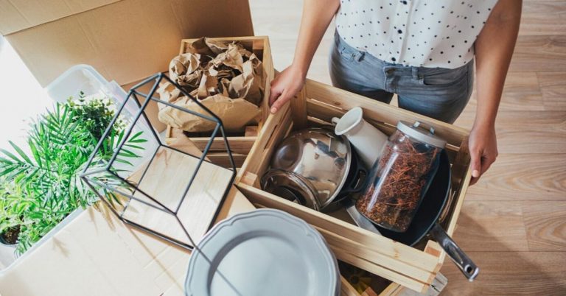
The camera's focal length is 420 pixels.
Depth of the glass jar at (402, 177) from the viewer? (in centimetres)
79.6 cm
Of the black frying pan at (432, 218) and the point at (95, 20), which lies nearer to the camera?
The black frying pan at (432, 218)
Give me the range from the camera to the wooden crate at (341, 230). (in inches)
30.4 in
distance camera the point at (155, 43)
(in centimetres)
108.8 cm
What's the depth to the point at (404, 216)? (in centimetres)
81.0 cm
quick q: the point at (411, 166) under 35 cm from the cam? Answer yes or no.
No
